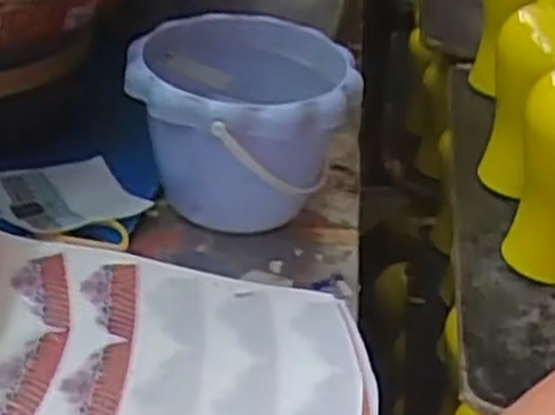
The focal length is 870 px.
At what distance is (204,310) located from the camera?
0.54 m

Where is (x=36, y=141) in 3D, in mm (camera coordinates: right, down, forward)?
(-183, -50, 657)

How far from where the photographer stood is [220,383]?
49.1 centimetres

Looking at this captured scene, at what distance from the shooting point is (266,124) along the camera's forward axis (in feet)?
1.75

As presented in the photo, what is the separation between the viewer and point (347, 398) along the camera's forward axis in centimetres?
49.2

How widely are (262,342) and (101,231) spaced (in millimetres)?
135

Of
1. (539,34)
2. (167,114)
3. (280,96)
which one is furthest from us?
(539,34)

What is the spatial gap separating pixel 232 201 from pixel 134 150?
9.3cm

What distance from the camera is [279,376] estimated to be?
1.649 feet

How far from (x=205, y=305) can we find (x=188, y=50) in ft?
0.67

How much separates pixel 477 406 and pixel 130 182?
0.30 metres

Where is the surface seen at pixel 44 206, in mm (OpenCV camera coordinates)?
(-165, -1, 613)

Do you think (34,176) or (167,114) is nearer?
(167,114)

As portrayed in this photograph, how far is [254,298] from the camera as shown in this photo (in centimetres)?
56.1

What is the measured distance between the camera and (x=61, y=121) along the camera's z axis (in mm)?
640

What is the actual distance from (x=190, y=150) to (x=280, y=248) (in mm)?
99

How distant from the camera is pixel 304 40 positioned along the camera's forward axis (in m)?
0.64

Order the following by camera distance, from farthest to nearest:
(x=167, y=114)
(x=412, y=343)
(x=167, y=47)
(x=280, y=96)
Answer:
(x=412, y=343), (x=280, y=96), (x=167, y=47), (x=167, y=114)

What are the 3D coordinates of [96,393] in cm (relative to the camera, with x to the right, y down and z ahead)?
(-10.0, 10.3, 47.4)

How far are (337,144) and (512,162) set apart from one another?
249mm

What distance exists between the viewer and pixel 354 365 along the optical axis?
51.7 centimetres

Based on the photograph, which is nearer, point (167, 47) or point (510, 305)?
point (167, 47)

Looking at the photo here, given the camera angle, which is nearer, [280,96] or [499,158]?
[280,96]
